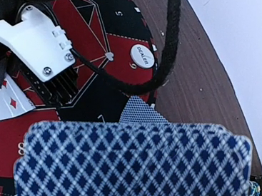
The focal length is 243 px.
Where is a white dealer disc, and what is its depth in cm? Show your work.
Pixel: (141, 54)
Edge pixels: (132, 46), (151, 66)
Apparent size = √((151 − 132)² + (66 − 46)²) = 28 px
Actual size ≈ 4.8 cm
Depth = focal length × actual size ÷ apparent size = 243 × 4.8 ÷ 28 = 41.7 cm
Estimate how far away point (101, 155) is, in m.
0.057
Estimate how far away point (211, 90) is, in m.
0.492
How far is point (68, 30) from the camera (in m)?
0.346
